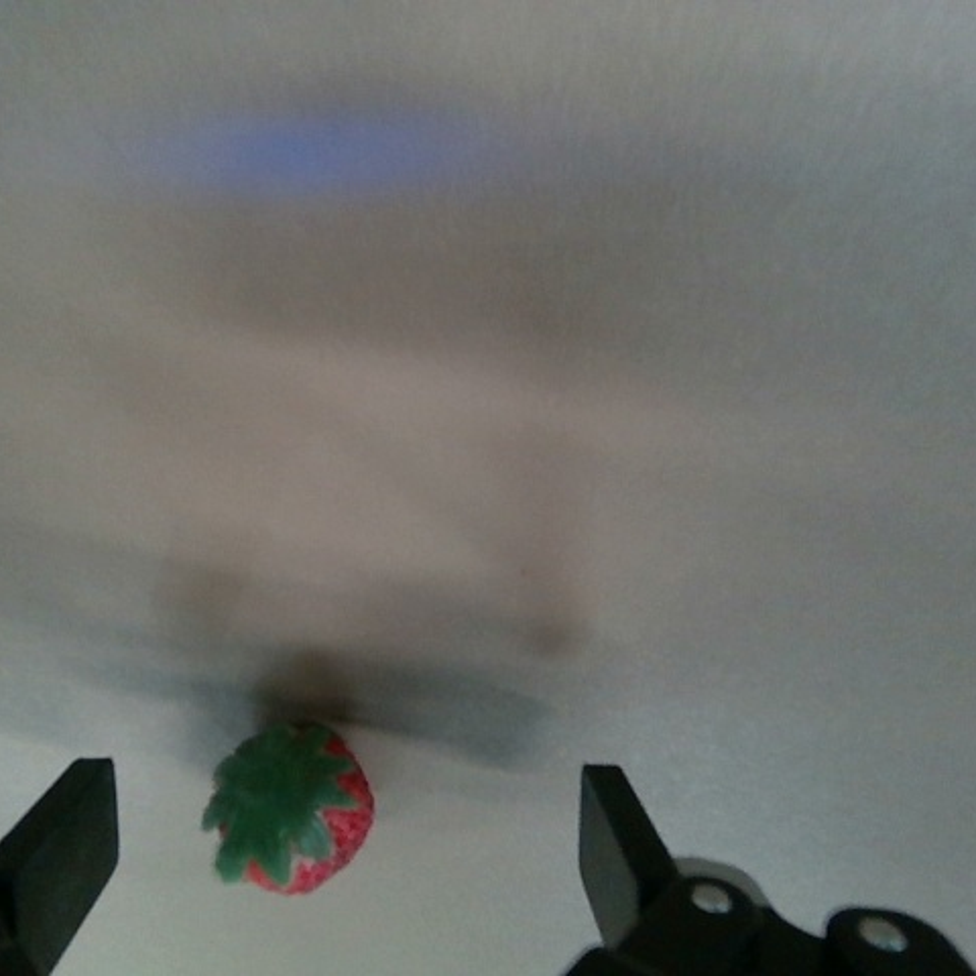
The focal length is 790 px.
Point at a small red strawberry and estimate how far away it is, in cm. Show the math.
Location: (291, 808)
Endpoints: (249, 740), (320, 882)
Apparent size = sqrt((320 - 249)^2 + (882 - 740)^2) = 159 px
Physical size ≈ 2.9 cm
Depth = focal length * physical size / apparent size = 790 * 2.9 / 159 = 14.4 cm
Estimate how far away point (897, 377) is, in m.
0.116
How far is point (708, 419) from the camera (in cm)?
12.1
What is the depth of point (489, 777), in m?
0.168
